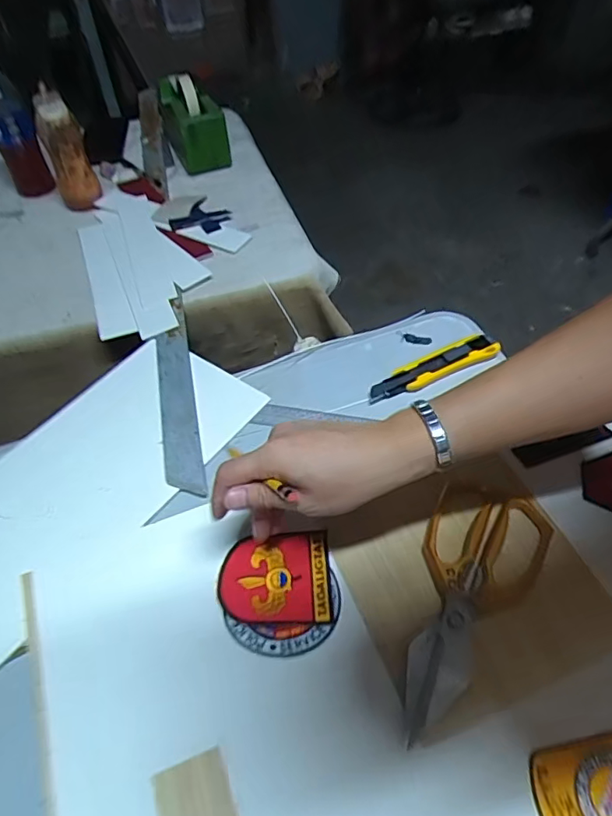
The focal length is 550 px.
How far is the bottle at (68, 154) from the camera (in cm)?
81.6
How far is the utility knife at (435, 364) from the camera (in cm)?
61.5
